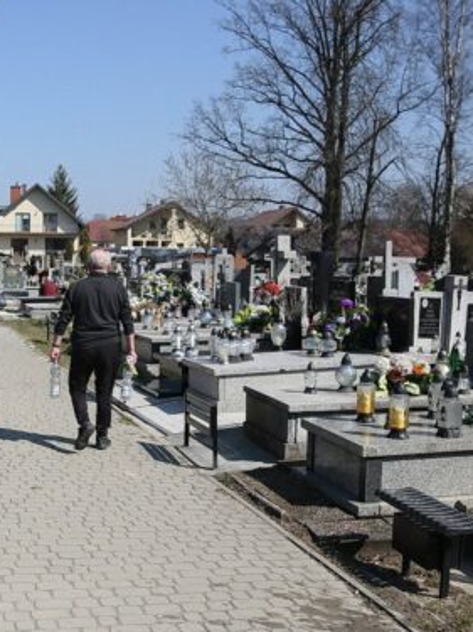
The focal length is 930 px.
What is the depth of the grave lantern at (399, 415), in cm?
719.1
